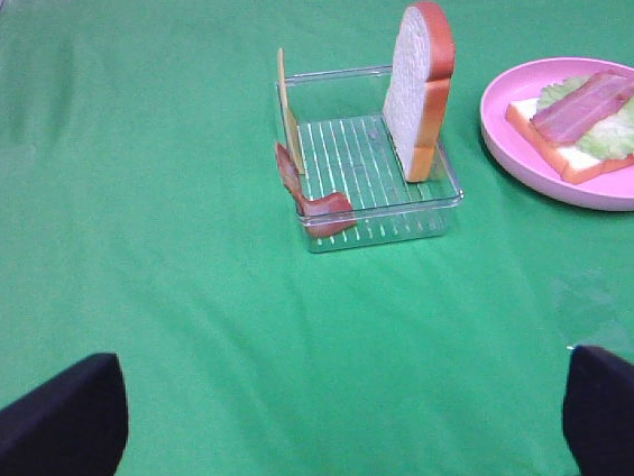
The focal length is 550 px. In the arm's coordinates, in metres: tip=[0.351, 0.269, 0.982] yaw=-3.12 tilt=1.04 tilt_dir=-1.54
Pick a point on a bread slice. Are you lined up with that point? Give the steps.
Bread slice: at (423, 56)
Spot straight below the gripper: below the picture
Gap right in the picture ≈ 0.064 m
Gap up in the picture ≈ 0.342 m
Picture right, in the arm's axes = (cos(yaw), sin(yaw)) = (cos(-3.12), sin(-3.12)) = (-1.000, -0.022)
Picture up, in the arm's axes = (-sin(yaw), cos(yaw)) = (0.022, -1.000)
Move = gap right × picture right + gap up × picture up = 0.064 × (-1.000, -0.022) + 0.342 × (0.022, -1.000) = (-0.056, -0.343) m
Target = tip + move = (0.351, 0.269) + (-0.056, -0.343) = (0.295, -0.074) m
Distance to move = √((-0.056)² + (-0.343)²) = 0.348 m
Lined up (within 0.02 m)? 0.348 ≥ 0.02, so no
